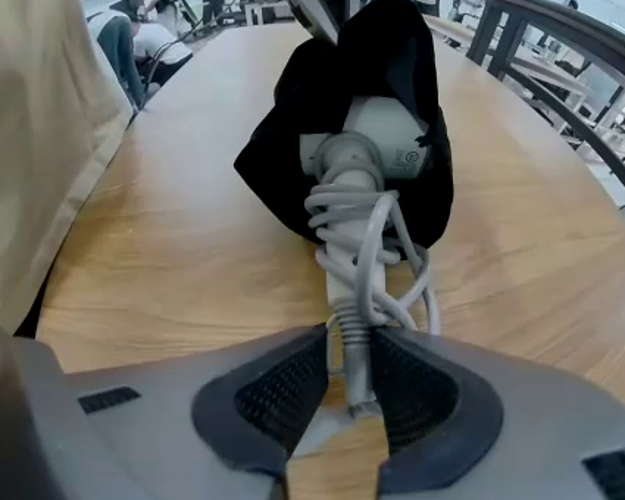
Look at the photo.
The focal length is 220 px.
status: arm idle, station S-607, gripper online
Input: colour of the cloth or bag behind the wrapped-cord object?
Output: black
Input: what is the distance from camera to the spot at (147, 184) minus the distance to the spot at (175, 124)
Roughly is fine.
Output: -5 cm.
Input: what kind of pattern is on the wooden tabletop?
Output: It has a wood grain pattern.
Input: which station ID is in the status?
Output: The station ID is S-607.
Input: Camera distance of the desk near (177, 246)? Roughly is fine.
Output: 18 cm.
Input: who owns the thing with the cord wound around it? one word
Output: Unknown
